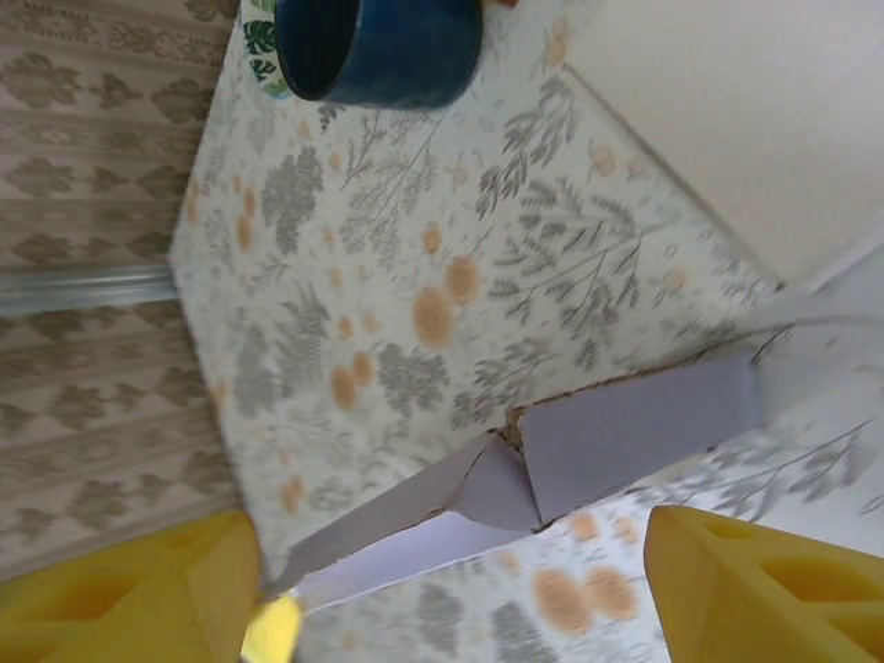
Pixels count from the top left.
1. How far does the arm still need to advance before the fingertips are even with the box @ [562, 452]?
approximately 5 centimetres
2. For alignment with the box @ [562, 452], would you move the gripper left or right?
right
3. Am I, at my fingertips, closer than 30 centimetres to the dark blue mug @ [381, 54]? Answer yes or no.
yes
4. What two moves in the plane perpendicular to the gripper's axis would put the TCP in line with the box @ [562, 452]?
right by 3 centimetres / down by 2 centimetres
